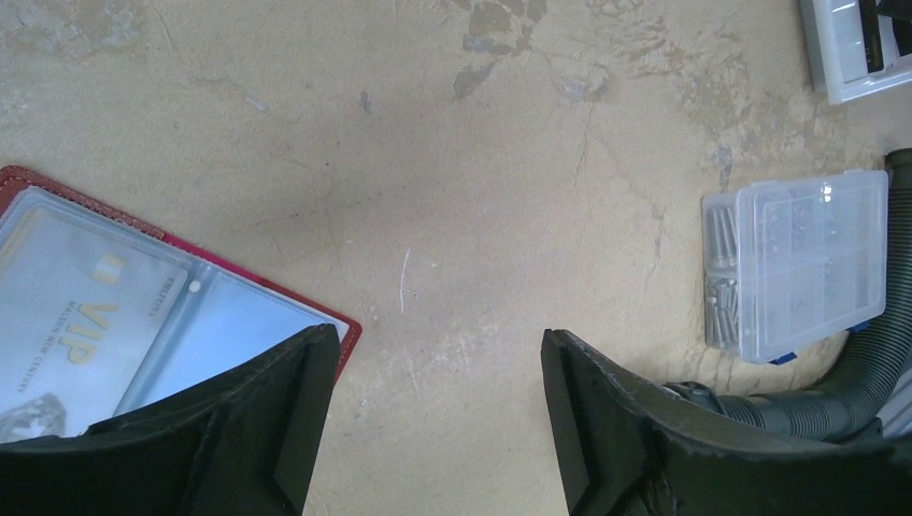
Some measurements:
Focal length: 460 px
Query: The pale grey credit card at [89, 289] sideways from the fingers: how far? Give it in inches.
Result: Left by 6 in
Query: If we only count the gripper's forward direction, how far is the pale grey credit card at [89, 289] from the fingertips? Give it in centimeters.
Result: Approx. 4 cm
